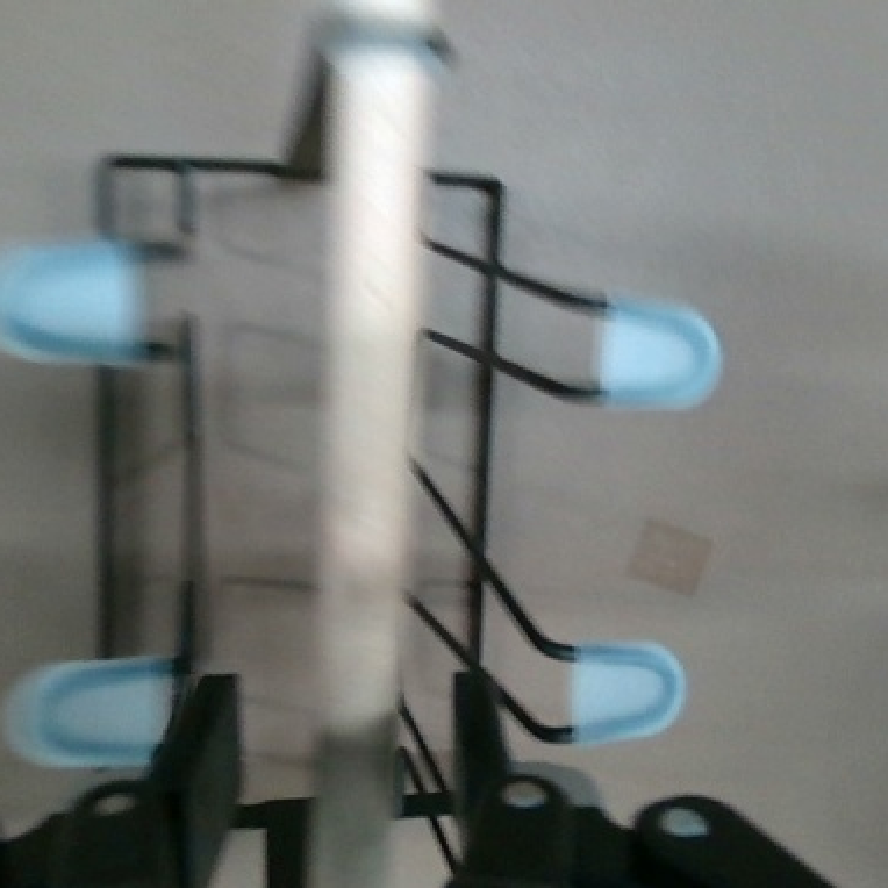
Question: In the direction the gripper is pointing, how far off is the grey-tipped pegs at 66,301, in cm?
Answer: 4

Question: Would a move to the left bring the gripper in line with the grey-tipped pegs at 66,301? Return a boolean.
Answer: True

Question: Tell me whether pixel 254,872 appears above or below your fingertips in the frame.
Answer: Below

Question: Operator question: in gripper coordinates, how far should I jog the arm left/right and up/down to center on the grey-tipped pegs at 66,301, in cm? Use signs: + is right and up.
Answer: (-6, 8)

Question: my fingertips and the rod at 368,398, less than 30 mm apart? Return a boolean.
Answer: False

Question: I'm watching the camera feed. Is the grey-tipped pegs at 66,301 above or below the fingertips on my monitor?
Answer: Above

